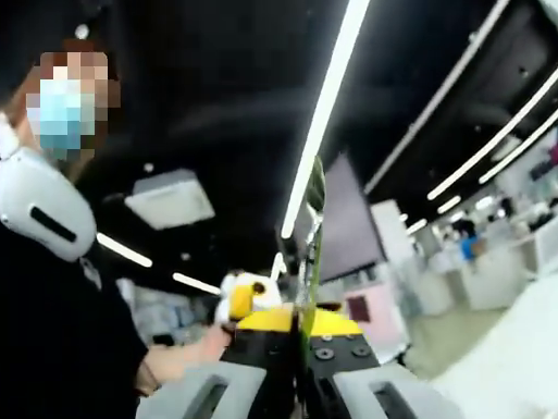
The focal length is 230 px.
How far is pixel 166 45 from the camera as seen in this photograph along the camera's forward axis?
136.5 cm

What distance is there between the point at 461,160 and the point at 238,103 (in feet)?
15.637

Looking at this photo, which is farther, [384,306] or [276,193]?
[276,193]

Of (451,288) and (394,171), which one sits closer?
(451,288)

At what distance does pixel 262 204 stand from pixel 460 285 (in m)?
3.385

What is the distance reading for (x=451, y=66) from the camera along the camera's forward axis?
1.836 metres

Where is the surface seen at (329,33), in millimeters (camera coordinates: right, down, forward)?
(420, -1634, 1645)

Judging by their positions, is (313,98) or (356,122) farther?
(356,122)

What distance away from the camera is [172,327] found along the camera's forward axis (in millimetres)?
4736

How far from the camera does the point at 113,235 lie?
344.2cm

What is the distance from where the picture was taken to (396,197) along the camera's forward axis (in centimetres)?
475.2

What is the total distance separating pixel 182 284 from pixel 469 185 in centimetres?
793.8

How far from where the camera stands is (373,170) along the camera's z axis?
3.798 metres

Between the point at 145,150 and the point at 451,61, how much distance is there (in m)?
3.783

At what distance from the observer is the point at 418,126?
102.44 inches

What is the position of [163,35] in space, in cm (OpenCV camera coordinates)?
(-97.7, -136.3, 128.3)

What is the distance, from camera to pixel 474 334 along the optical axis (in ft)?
4.851

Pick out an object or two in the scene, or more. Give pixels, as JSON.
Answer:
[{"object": "thin plastic packet", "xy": [313, 222]}, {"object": "white headset", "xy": [40, 200]}]
